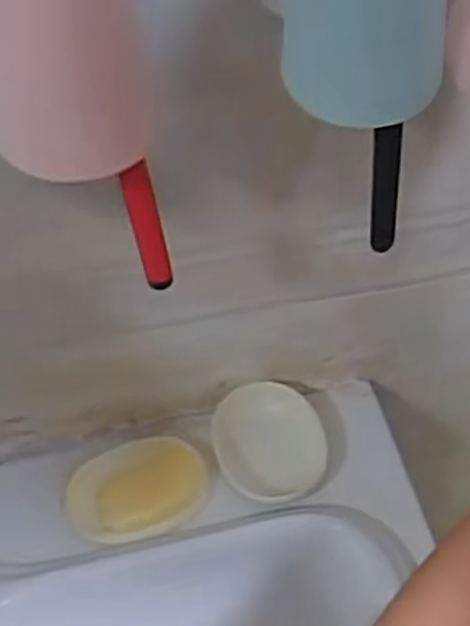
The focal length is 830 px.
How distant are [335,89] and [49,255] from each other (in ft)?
0.96

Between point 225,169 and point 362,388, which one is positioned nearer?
point 225,169

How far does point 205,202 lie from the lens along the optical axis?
0.61 meters

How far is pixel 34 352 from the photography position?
69.8 centimetres

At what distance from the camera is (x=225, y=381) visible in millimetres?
766

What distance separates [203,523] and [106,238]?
0.25 m

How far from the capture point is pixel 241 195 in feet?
2.03

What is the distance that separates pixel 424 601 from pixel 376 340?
367 millimetres

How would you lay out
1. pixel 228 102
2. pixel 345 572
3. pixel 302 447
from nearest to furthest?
pixel 228 102 < pixel 345 572 < pixel 302 447

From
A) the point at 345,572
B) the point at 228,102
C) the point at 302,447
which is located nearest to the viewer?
the point at 228,102

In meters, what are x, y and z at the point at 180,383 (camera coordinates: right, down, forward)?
(-0.048, 0.064, 0.756)

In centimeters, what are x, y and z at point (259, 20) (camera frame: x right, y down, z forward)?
(1.7, -17.6, 53.7)

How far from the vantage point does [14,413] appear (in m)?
0.74

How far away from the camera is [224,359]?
0.74m

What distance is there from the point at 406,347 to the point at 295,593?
257mm

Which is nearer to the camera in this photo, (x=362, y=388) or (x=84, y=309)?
(x=84, y=309)

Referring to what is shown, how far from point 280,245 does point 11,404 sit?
0.27 m

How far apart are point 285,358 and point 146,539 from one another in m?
0.20

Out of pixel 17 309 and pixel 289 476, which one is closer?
pixel 17 309

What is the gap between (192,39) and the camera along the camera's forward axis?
0.53 meters

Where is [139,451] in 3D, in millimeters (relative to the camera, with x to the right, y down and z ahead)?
(-84, 123, 745)

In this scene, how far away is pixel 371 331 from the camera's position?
750 mm

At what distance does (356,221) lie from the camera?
2.144ft
